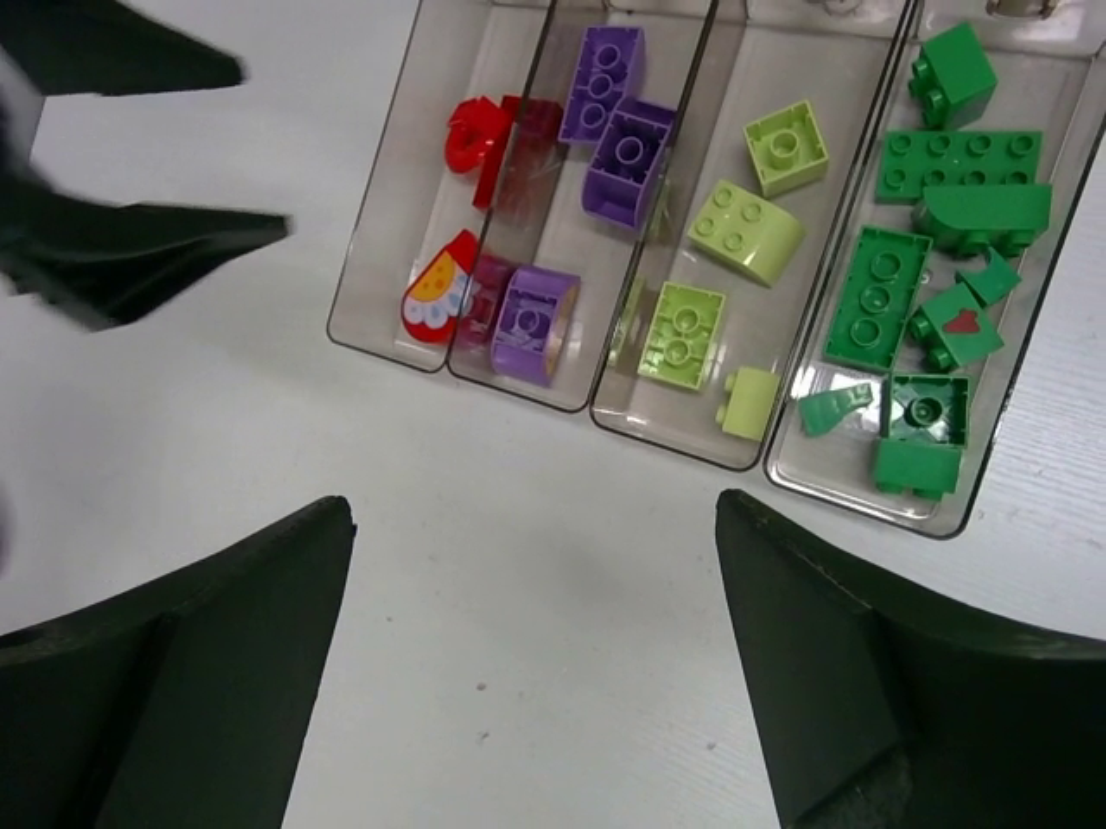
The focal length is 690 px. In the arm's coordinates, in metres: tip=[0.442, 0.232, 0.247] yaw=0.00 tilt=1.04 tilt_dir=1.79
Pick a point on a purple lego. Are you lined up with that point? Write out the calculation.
Purple lego: pixel (612, 50)
Where the gripper would land if lowered straight down: (696, 506)
Offset right in the picture ~ -0.028 m
Offset up in the picture ~ 0.237 m
Picture right, in the arm's axes = (cos(yaw), sin(yaw)) = (cos(0.00), sin(0.00)) = (1.000, 0.000)
Picture up, in the arm's axes = (-sin(yaw), cos(yaw)) = (0.000, 1.000)
Move = offset right * picture right + offset up * picture up = -0.028 * (1.000, 0.000) + 0.237 * (0.000, 1.000) = (-0.028, 0.237) m
Goal = tip + move = (0.442, 0.232) + (-0.028, 0.237) = (0.414, 0.469) m
Length of the move = sqrt((-0.028)**2 + 0.237**2) = 0.239 m
Lined up (within 0.02 m)? 0.239 >= 0.02, so no
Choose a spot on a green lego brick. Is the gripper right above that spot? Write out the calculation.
Green lego brick: pixel (889, 258)
Where the gripper would land if lowered straight down: (696, 506)
Offset right in the picture ~ 0.096 m
Offset up in the picture ~ 0.113 m
Picture right, in the arm's axes = (cos(yaw), sin(yaw)) = (cos(0.00), sin(0.00)) = (1.000, 0.000)
Picture up, in the arm's axes = (-sin(yaw), cos(yaw)) = (0.000, 1.000)
Move = offset right * picture right + offset up * picture up = 0.096 * (1.000, 0.000) + 0.113 * (0.000, 1.000) = (0.096, 0.113) m
Goal = tip + move = (0.442, 0.232) + (0.096, 0.113) = (0.538, 0.345) m
Length of the move = sqrt(0.096**2 + 0.113**2) = 0.148 m
Lined up (within 0.02 m)? 0.148 >= 0.02, so no
